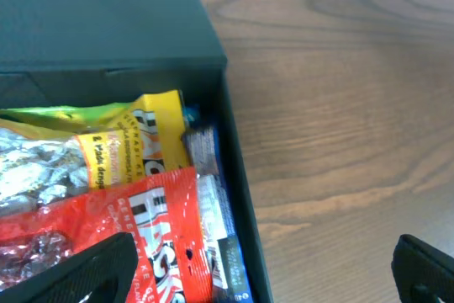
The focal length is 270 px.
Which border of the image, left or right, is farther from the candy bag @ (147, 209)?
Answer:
Right
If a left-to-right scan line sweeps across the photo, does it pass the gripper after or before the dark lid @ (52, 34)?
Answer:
After
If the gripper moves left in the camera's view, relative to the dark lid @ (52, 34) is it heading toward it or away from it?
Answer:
Toward it
